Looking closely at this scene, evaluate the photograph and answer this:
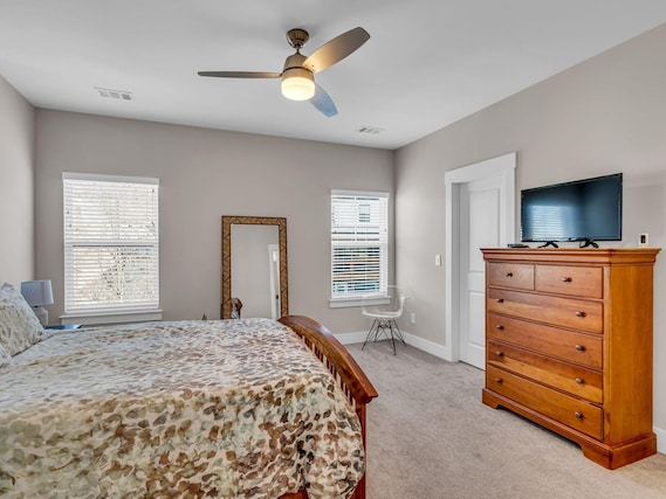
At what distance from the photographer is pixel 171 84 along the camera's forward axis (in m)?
3.14

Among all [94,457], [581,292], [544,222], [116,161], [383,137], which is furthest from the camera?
[383,137]

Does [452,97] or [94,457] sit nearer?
[94,457]

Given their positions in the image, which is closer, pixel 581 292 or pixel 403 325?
pixel 581 292

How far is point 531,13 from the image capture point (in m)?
2.23

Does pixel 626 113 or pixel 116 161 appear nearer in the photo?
pixel 626 113

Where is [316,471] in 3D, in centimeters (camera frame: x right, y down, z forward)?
(-7, 95, 158)

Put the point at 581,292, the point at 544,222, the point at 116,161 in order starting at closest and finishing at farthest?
the point at 581,292 < the point at 544,222 < the point at 116,161

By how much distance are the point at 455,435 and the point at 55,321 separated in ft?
12.9

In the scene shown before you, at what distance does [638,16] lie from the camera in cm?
231

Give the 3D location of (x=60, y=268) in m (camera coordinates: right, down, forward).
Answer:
(-2.82, 0.19, 3.74)

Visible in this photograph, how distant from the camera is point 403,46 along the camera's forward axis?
2583 millimetres

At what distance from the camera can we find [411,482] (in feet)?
7.03

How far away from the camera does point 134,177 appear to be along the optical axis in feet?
13.1

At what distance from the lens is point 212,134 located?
14.3ft

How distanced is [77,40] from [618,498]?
14.0 ft

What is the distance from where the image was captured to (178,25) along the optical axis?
2300 mm

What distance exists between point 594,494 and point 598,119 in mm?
2494

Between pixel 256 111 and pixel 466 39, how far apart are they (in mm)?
2122

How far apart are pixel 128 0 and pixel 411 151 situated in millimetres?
3704

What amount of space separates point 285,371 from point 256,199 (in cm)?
316

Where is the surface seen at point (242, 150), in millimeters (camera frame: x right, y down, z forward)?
(-1110, -1222, 4514)

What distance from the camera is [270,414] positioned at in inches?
62.7
